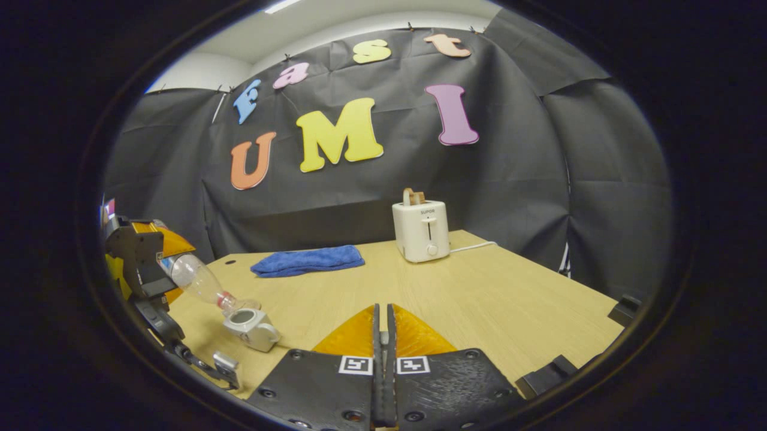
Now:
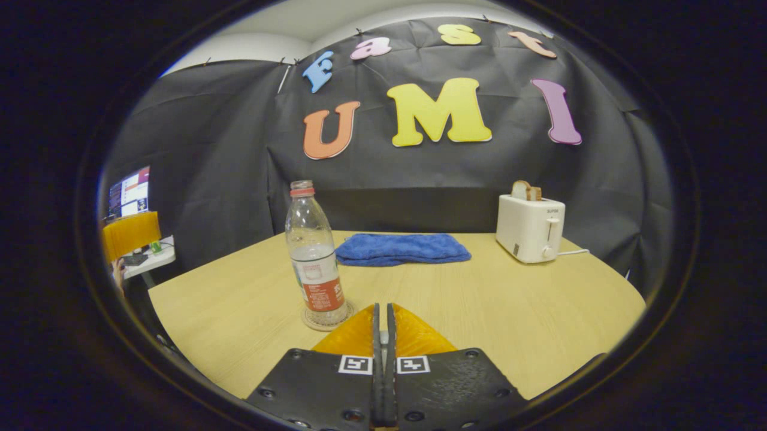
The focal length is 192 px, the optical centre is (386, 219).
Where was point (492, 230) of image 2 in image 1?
[394, 236]
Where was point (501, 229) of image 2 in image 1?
[397, 235]
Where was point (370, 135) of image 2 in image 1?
[283, 163]
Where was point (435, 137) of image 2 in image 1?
[334, 160]
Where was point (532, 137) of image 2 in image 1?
[421, 146]
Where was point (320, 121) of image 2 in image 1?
[244, 152]
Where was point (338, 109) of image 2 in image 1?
[258, 140]
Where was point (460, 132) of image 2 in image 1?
[355, 152]
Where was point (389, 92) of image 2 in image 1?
[298, 121]
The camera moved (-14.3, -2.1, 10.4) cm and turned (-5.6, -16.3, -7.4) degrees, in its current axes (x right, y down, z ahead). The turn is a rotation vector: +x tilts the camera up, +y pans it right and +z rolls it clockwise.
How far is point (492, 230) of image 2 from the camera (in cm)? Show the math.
Match in image 1: (394, 236)
Lens distortion: too large to triangulate
Estimated depth ≈ 63.9 cm
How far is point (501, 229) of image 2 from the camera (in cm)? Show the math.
Match in image 1: (397, 235)
Lens distortion: too large to triangulate
Estimated depth ≈ 53.0 cm
